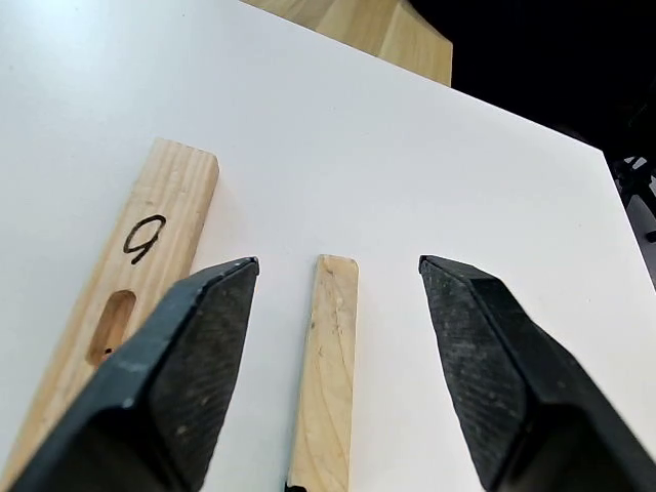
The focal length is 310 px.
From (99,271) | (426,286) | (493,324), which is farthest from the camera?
(99,271)

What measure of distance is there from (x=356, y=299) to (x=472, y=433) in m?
0.108

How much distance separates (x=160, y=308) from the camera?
0.212 feet

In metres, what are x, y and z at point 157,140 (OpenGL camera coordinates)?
(-0.104, 0.068, -0.183)

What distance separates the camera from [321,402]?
0.142 metres

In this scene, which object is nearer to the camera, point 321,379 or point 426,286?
point 426,286

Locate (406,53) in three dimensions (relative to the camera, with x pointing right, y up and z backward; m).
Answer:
(0.093, 0.263, -0.402)

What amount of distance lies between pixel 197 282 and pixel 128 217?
0.112 meters

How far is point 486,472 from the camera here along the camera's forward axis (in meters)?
0.064

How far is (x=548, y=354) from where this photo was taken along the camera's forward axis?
0.057 metres

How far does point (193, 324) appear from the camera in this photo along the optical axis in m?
0.062

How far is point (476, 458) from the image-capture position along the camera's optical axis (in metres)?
0.068

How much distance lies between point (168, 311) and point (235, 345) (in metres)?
0.024

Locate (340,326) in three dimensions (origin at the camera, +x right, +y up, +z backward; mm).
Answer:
(4, -36, -163)

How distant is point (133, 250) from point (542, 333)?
0.164 meters

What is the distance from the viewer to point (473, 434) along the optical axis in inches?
2.69

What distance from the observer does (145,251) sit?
151 millimetres

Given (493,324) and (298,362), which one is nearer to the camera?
(493,324)

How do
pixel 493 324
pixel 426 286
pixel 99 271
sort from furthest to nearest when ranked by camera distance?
pixel 99 271
pixel 426 286
pixel 493 324

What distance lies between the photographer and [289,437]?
0.453ft

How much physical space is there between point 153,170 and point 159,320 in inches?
5.63

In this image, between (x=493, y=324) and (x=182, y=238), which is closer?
(x=493, y=324)
